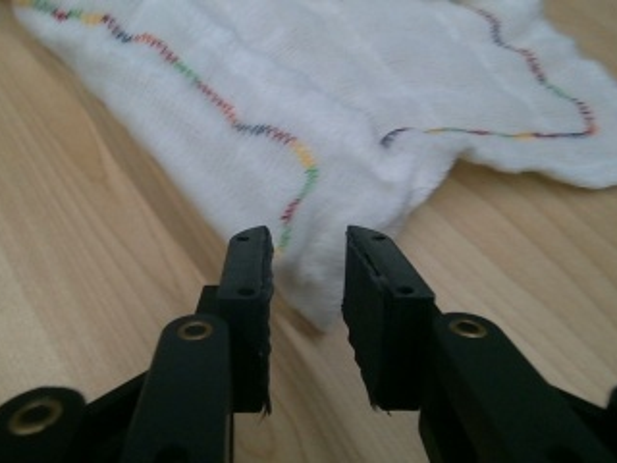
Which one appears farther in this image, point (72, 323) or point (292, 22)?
point (292, 22)

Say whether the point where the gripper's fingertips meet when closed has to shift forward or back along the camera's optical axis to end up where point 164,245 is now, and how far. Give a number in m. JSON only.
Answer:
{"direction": "forward", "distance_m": 0.026}

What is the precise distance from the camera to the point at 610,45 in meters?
0.222

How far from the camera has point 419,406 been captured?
0.074 meters

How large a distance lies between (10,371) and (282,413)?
3.15 inches

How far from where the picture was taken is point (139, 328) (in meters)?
0.125

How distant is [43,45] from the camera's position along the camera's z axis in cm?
17.0

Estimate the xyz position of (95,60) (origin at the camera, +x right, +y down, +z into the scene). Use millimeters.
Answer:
(-88, -71, 165)

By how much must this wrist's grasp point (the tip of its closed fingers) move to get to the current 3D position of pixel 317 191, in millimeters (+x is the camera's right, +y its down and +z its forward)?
(3, -19, 17)

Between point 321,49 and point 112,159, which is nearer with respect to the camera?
point 112,159

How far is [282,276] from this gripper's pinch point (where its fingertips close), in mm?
10

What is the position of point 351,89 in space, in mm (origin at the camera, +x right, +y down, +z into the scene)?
(18, -60, 180)

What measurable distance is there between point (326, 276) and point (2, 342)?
0.098 metres

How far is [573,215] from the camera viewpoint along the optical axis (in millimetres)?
170

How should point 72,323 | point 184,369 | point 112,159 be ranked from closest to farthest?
point 184,369 → point 72,323 → point 112,159

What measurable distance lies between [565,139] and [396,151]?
0.291ft

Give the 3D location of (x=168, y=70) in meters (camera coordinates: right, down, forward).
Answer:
(-0.055, -0.063, 0.160)

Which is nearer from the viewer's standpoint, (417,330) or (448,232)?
(417,330)

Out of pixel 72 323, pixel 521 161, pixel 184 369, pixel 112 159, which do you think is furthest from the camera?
pixel 521 161

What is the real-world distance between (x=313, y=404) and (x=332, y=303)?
0.033m

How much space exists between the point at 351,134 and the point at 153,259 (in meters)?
0.079

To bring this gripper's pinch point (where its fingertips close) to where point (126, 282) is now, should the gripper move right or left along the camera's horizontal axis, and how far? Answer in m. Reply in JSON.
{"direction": "left", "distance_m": 0.058}

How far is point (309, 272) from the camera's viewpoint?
113 mm

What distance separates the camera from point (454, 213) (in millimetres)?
162

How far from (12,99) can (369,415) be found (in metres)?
0.174

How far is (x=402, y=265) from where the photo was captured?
80mm

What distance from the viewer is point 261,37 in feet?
0.610
